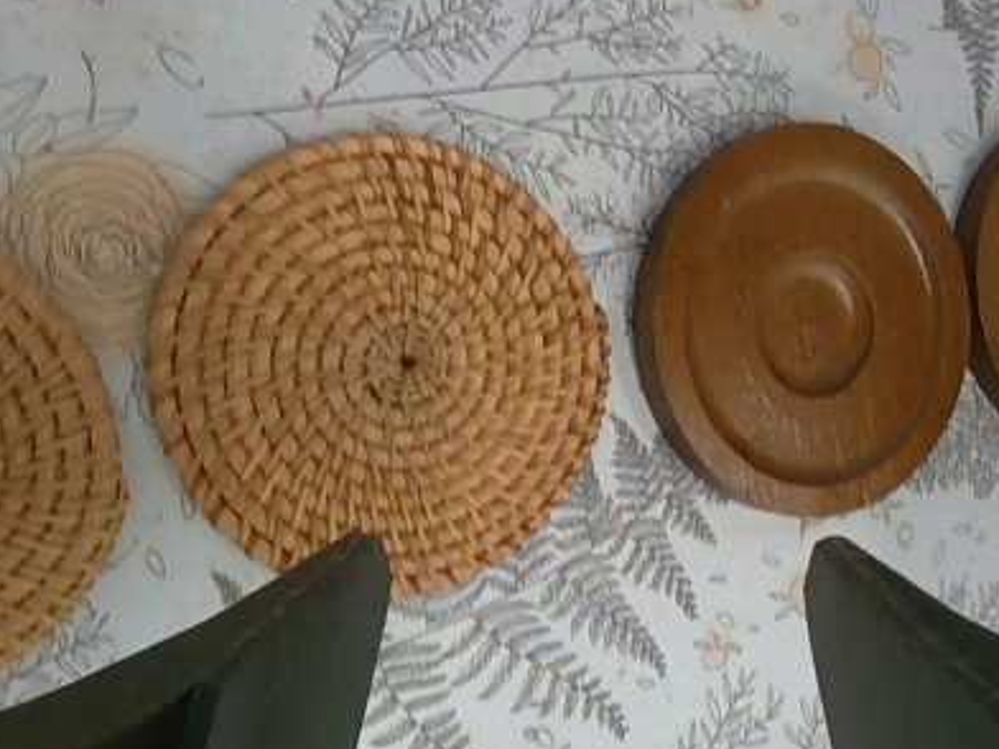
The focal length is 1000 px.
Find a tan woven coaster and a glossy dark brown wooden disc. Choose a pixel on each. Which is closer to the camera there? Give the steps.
Tan woven coaster: at (375, 340), depth ≈ 22.7 cm
Glossy dark brown wooden disc: at (801, 296), depth ≈ 27.8 cm
Depths: 22.7 < 27.8
Closer to the camera: tan woven coaster
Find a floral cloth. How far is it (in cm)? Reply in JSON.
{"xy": [77, 11], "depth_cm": 20.2}
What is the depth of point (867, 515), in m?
0.30
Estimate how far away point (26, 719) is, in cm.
8.1
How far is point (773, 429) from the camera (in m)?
0.27
